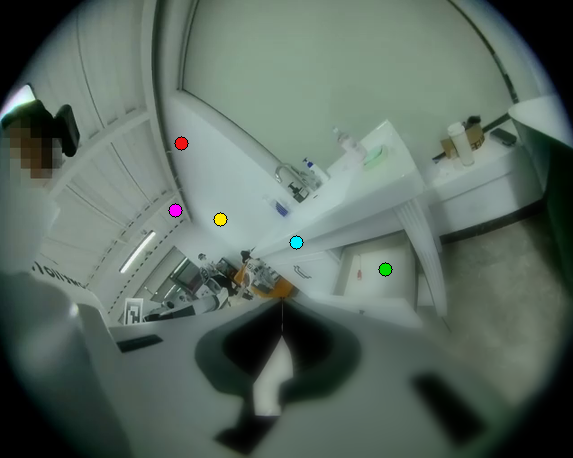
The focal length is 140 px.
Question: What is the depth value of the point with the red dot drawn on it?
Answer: 48.6 inches

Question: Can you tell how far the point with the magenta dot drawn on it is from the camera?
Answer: 122.9 inches

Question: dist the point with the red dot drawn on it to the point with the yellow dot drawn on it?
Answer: 56.7 inches

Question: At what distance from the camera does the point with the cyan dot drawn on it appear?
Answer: 19.0 inches

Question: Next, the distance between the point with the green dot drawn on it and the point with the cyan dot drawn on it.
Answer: 12.2 inches

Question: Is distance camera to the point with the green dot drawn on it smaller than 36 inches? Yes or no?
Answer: yes

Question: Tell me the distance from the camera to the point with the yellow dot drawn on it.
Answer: 94.1 inches

